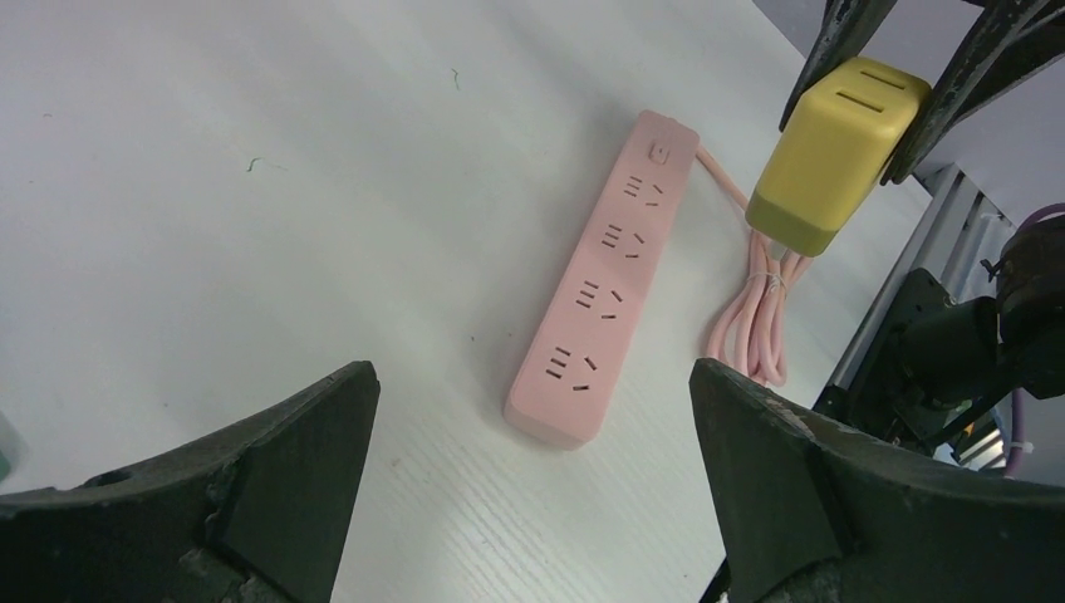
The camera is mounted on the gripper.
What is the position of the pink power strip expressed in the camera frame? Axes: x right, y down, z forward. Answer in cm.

(1.4, 3.1, 25.3)

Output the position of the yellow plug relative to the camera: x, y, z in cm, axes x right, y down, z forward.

(7.9, -4.8, 13.5)

